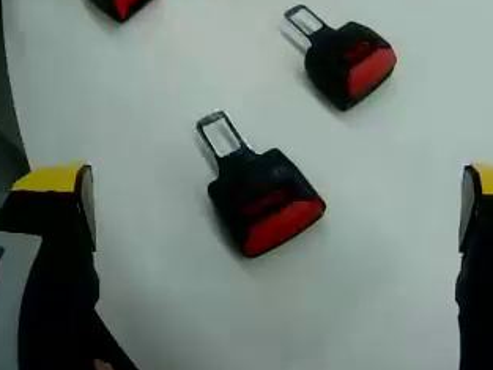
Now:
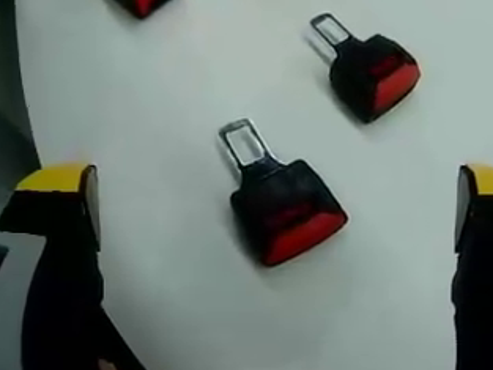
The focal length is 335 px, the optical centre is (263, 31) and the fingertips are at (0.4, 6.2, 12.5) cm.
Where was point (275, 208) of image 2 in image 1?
[252, 197]
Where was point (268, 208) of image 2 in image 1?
[245, 198]
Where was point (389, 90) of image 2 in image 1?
[364, 75]
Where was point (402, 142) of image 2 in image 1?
[381, 128]
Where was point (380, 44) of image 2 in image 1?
[353, 31]
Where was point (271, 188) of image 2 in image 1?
[247, 177]
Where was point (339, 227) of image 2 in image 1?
[318, 215]
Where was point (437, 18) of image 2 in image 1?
[415, 3]
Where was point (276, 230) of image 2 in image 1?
[254, 219]
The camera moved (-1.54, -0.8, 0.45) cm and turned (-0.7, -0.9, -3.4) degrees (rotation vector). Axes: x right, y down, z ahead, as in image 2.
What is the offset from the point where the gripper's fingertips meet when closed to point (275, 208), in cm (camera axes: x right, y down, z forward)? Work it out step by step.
Match in image 1: (252, 197)
Lens distortion: too large to triangulate
Estimated depth ≈ 15.6 cm
Right of the camera ≈ 0.6 cm
Down from the camera ≈ 9.2 cm
From the fingertips = (right, down, depth) - fingertips = (0.6, 9.2, 15.6) - (0.4, 6.2, 12.5) = (0.2, 3.0, 3.1) cm
Between the fingers? no
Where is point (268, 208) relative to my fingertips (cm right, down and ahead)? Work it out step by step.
Match in image 1: (245, 198)
Lens distortion: too large to triangulate
Estimated depth ≈ 15.6 cm
Right of the camera ≈ 0.2 cm
Down from the camera ≈ 9.2 cm
From the fingertips = (right, down, depth) - fingertips = (0.2, 9.2, 15.6) - (0.4, 6.2, 12.5) = (-0.2, 3.0, 3.1) cm
Between the fingers? no
